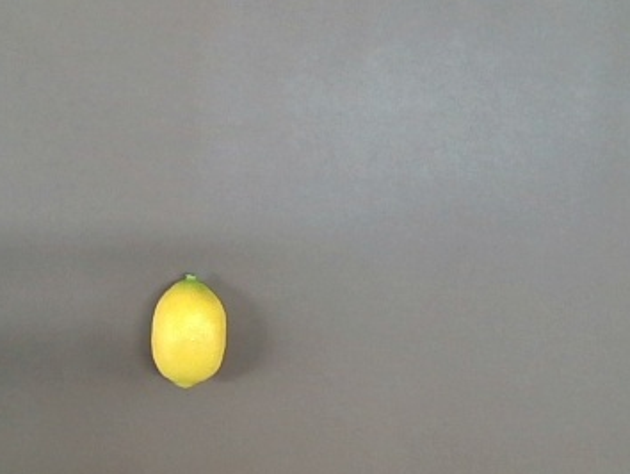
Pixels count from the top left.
Would someone who claims the lemon lies right of the image centre be mistaken? Answer: Yes
If the frame stays fixed, which way must the picture move to put the lemon in the centre, left or right? Answer: Right
